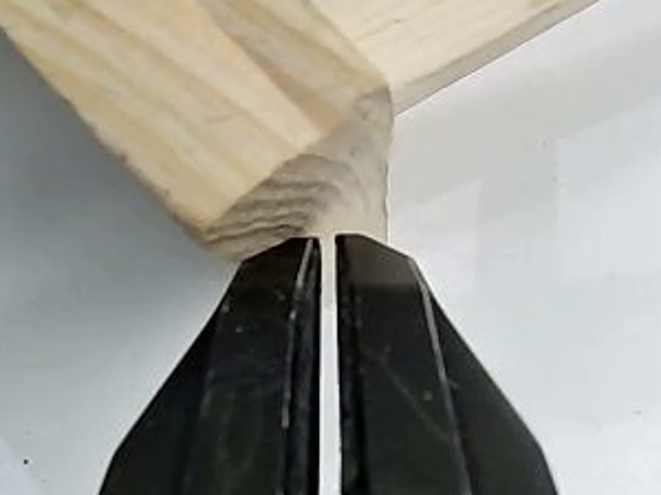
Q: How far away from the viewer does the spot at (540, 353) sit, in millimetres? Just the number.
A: 198
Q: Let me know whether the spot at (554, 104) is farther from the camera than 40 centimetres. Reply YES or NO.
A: NO.
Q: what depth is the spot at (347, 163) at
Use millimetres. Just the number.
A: 92
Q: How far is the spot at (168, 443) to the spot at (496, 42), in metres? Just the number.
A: 0.139
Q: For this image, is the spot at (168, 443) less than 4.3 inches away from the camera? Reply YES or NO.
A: YES.
